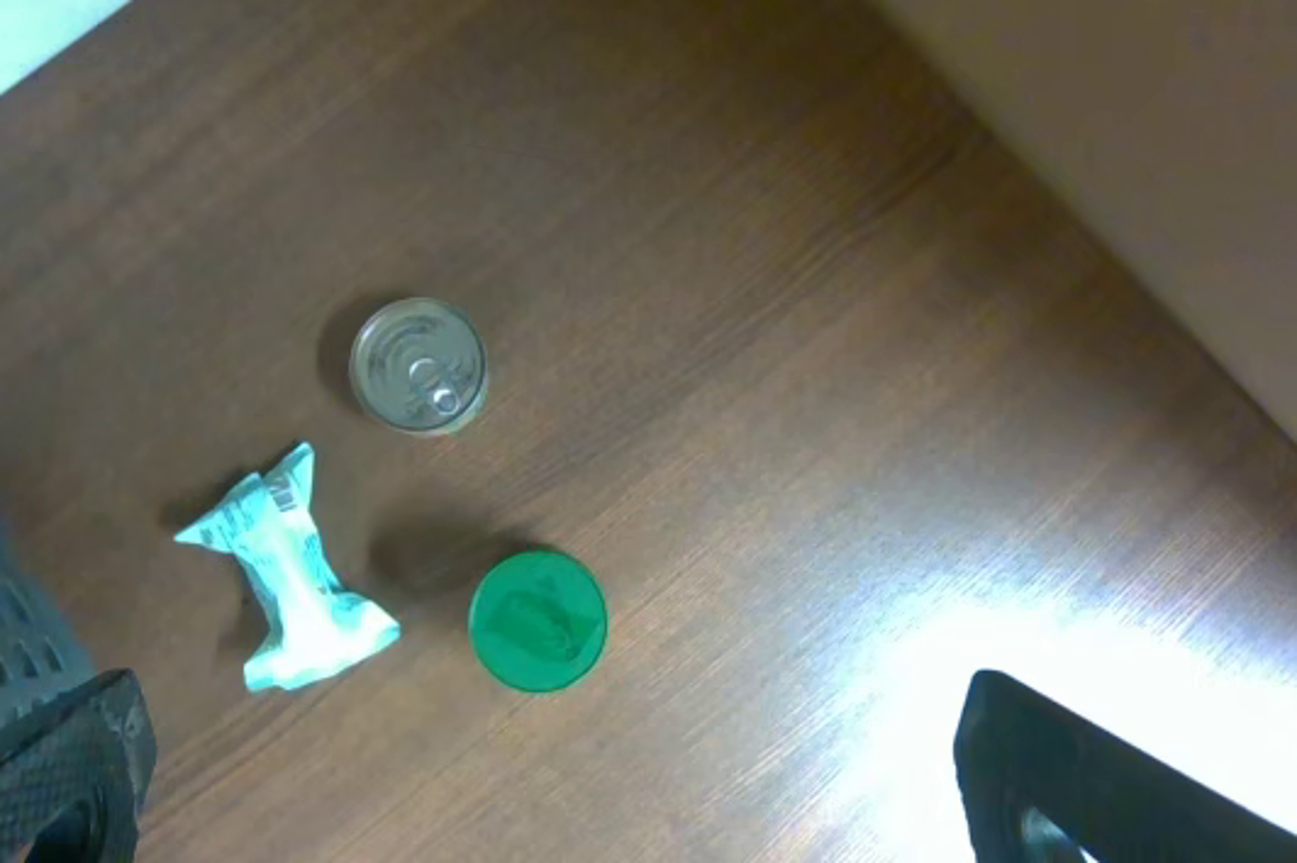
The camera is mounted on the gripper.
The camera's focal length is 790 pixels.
> How wide does the hand have to open to take the green lid at (542,610)?
A) 310 mm
B) 64 mm
C) 183 mm
D) 108 mm
B
> If I'm looking through this camera, how far away is the green lid at (542,610)?
A) 177 mm
B) 372 mm
B
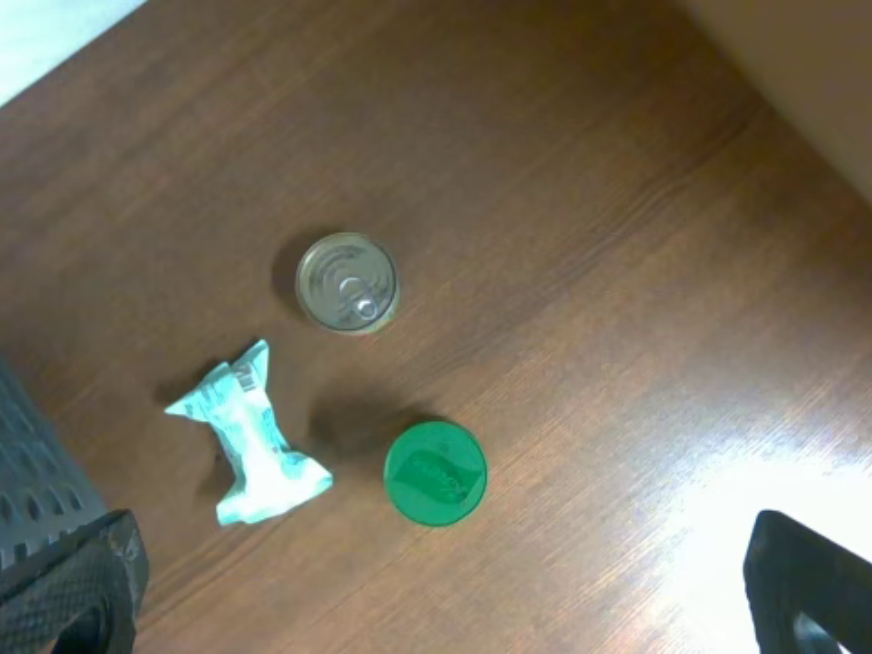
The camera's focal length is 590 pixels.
> If I'm looking through this camera, how far away is the green lid at (436,462)?
A) 372 mm
B) 191 mm
C) 726 mm
A
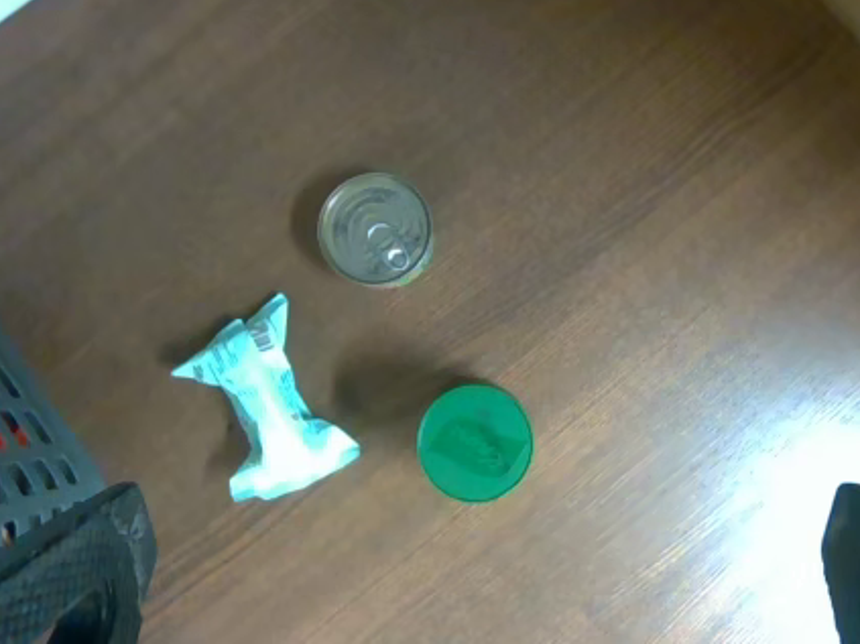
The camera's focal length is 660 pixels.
> If I'm looking through this camera, how far away is the packet at (301,449)?
A) 412 mm
B) 281 mm
A
